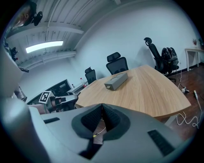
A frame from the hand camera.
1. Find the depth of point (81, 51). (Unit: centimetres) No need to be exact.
around 206 cm
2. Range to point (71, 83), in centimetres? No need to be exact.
around 254 cm
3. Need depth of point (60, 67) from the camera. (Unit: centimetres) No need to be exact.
around 217 cm
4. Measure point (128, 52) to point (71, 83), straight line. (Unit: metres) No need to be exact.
around 3.07 m
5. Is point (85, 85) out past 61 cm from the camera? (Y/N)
Y
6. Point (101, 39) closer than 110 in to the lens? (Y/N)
Y
